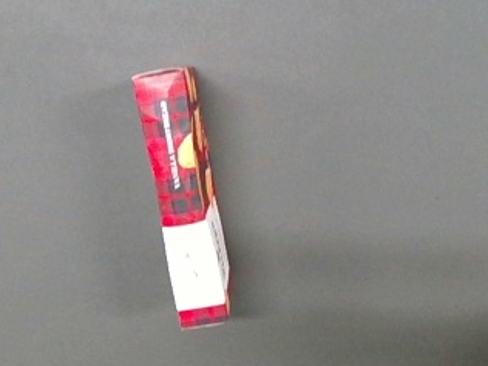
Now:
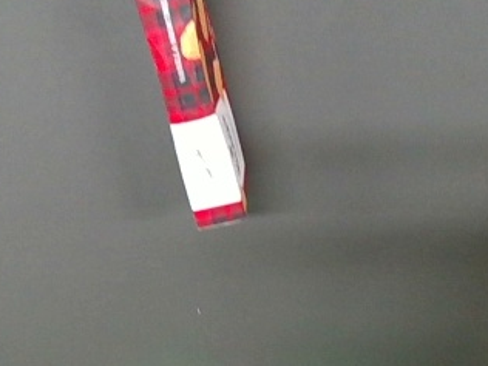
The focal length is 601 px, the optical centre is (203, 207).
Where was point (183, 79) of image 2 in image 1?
[177, 185]
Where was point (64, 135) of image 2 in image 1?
[57, 229]
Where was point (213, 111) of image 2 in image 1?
[204, 217]
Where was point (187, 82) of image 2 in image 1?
[181, 188]
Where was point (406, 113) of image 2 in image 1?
[384, 229]
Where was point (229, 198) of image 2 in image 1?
[213, 300]
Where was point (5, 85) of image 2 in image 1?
[5, 178]
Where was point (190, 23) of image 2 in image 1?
[188, 136]
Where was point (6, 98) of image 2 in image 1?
[5, 190]
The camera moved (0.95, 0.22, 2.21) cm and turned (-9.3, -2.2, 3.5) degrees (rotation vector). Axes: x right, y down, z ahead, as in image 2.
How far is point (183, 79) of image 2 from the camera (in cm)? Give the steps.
In image 1: (177, 185)
Lens distortion: small
Without the rotation = (177, 185) rotated by (9.3, 2.2, -3.5) degrees = (196, 87)
Parallax in x = 196 - 183 = 13 px
Pixels from centre = 196 - 203 = -7 px
Depth = (focal length * move right - pixels from centre * move ahead) / parallax = (601 * 0.95 - (-7) * 2.21) / 13 = (570.95 - (-15.47)) / 13 = 586.42 / 13 = 45.1 cm
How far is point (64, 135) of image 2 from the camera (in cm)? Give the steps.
In image 1: (57, 229)
Lens distortion: small
Without the rotation = (57, 229) rotated by (9.3, 2.2, -3.5) degrees = (79, 140)
Parallax in x = 79 - 64 = 15 px
Pixels from centre = 79 - 203 = -124 px
Depth = (focal length * move right - pixels from centre * move ahead) / parallax = (601 * 0.95 - (-124) * 2.21) / 15 = (570.95 - (-274.04)) / 15 = 844.99 / 15 = 56.3 cm
